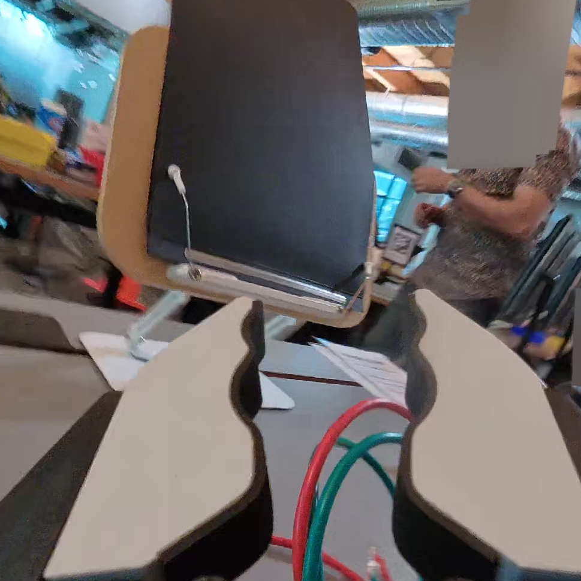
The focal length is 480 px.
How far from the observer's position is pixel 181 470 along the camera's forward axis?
7.6cm

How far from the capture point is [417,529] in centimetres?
6.7

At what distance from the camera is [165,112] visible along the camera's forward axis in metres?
0.46

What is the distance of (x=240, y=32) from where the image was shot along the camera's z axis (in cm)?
54.5

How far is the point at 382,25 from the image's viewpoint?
13.524ft

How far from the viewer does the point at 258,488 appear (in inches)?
2.82

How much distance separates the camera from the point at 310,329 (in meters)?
3.02

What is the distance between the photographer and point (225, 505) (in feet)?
0.23
